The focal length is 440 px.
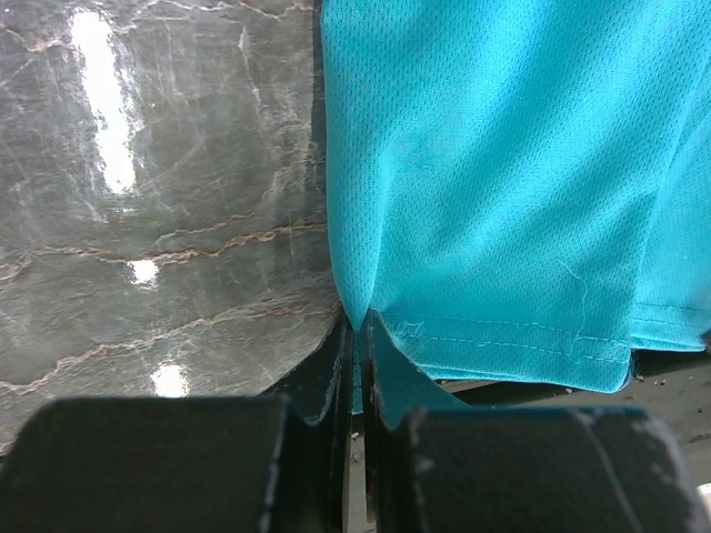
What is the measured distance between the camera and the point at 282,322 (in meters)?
0.145

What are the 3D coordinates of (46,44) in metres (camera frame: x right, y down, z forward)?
(-0.070, -0.049, 0.095)

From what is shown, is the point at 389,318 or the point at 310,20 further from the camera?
the point at 389,318

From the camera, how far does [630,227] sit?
0.144 meters

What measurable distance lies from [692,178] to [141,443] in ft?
0.629

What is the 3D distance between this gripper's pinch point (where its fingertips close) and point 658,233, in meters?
0.120

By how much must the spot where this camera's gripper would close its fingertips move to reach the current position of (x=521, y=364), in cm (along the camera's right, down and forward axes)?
(5.8, 1.6, 0.4)

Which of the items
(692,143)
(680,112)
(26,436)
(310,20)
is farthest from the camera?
(692,143)

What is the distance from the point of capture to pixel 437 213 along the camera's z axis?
134 mm

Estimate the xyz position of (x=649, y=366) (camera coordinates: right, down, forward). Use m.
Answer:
(0.148, 0.051, 0.221)

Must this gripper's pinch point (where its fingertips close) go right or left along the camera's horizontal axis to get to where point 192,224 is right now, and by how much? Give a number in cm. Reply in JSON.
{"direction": "left", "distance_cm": 4.6}

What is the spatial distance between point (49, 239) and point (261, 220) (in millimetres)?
55

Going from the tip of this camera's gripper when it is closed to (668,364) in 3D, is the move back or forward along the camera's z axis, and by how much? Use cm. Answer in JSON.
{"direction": "forward", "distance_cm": 7.5}

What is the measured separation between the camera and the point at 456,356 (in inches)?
5.92

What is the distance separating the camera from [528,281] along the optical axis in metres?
0.149

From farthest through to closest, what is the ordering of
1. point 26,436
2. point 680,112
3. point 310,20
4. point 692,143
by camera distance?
point 692,143 → point 680,112 → point 310,20 → point 26,436

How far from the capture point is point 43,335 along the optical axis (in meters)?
0.123

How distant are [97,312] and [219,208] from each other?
47 millimetres

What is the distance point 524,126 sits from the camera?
0.416 feet

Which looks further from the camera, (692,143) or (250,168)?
(692,143)

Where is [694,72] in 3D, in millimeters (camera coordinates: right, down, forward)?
(101, -59, 130)

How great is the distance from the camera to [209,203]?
12.1cm

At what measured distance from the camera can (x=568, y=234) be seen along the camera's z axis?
5.69 inches

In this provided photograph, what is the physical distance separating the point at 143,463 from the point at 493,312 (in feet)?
0.449

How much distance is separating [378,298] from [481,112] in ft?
0.209

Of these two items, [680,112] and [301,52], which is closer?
[301,52]

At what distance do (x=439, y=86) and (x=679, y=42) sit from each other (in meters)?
0.074
